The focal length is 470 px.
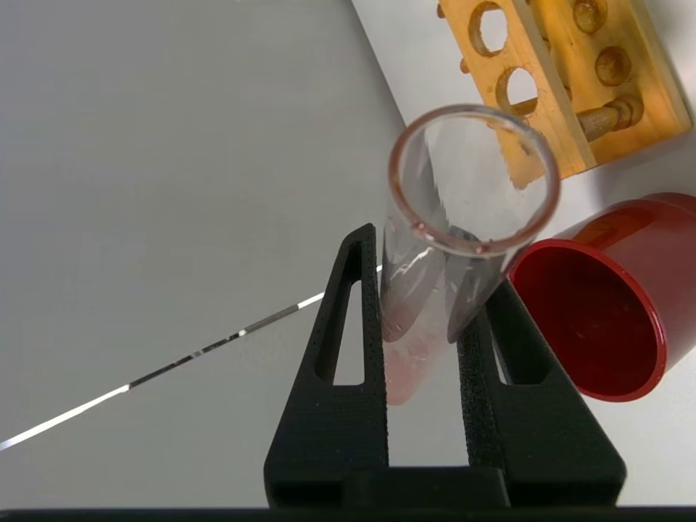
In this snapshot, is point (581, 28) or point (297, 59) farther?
point (297, 59)

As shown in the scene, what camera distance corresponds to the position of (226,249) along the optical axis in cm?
35.4

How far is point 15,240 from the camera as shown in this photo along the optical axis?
0.31 m

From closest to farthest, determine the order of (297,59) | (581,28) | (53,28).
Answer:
(581,28) < (53,28) < (297,59)

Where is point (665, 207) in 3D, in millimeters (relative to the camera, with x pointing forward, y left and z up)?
(217, -154, 26)

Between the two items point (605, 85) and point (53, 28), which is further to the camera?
point (53, 28)

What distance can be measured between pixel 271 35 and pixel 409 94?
0.12 m

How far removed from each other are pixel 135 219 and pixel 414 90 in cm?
23.8

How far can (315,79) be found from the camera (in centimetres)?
39.7

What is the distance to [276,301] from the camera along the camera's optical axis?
14.26 inches

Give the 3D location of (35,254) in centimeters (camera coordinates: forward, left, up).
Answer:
(31.2, 20.2, 0.5)

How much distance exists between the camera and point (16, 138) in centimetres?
31.6

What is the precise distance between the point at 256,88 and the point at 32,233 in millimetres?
190

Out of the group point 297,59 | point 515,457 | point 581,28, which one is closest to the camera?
point 515,457

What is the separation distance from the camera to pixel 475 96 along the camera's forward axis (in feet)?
1.09

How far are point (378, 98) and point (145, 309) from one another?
0.26 metres

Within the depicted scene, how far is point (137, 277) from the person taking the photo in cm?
33.1

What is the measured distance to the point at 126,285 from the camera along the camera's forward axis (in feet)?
1.08

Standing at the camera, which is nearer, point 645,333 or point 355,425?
point 355,425

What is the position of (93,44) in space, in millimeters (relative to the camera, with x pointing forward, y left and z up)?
(339, 181, 154)

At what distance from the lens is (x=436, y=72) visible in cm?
35.5

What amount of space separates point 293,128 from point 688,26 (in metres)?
0.27

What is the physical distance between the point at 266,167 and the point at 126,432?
0.21 meters
